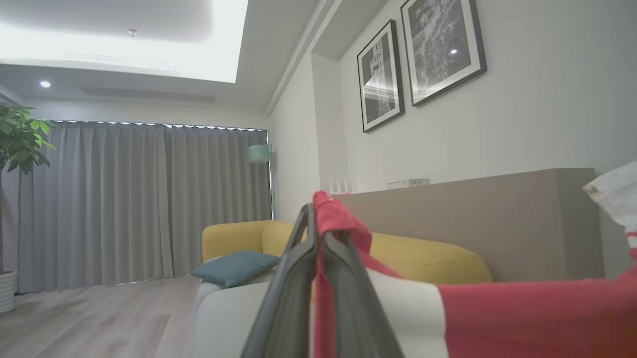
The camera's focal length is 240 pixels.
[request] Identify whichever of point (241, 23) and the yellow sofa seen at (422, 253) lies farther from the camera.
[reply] point (241, 23)
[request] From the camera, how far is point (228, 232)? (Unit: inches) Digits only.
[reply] 107.8
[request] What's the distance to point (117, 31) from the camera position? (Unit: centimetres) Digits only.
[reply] 214.9
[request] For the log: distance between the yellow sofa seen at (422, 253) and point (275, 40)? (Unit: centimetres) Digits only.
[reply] 237.6
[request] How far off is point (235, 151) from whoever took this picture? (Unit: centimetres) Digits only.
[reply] 372.4
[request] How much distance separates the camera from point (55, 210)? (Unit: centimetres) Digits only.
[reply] 279.7
